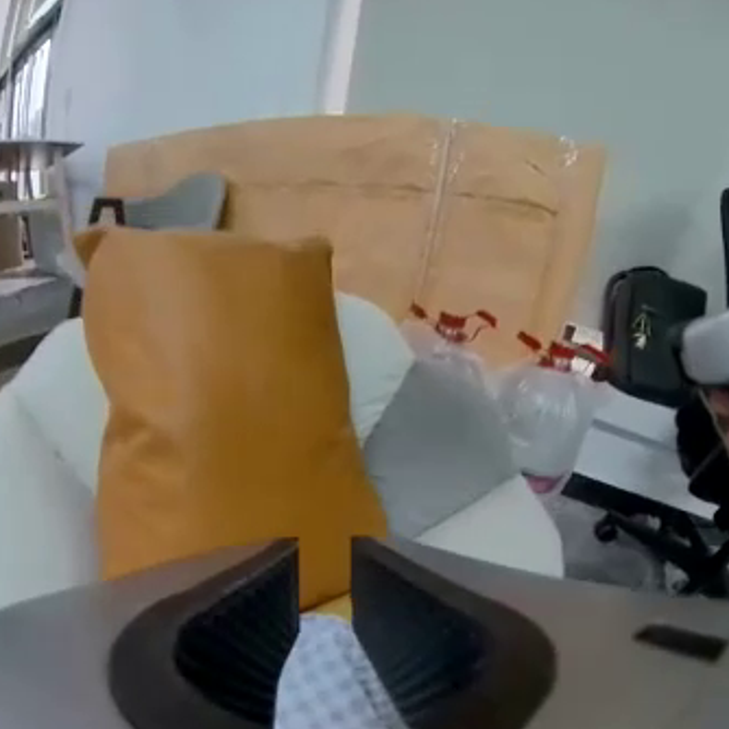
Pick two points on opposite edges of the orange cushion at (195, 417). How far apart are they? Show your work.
True span ≈ 26.7 cm
Edge pixels: (107, 424), (349, 407)
Apparent span = sqrt((349 - 107)^2 + (424 - 407)^2) = 243 px
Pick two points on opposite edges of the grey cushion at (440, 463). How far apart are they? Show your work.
True span ≈ 21.3 cm
Edge pixels: (398, 394), (465, 504)
Apparent span = sqrt((465 - 398)^2 + (504 - 394)^2) = 129 px
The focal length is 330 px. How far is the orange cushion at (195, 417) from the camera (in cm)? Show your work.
Depth = focal length * true span / apparent span = 330 * 26.7 / 243 = 36.3 cm
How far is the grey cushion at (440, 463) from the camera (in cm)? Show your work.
Depth = focal length * true span / apparent span = 330 * 21.3 / 129 = 54.5 cm
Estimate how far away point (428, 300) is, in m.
0.900
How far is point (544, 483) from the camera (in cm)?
65.4
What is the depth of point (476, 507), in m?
0.476
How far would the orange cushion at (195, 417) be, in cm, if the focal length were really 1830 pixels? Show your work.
Depth = focal length * true span / apparent span = 1830 * 26.7 / 243 = 201.1 cm
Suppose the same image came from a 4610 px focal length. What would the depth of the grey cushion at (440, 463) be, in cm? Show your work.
Depth = focal length * true span / apparent span = 4610 * 21.3 / 129 = 761.2 cm
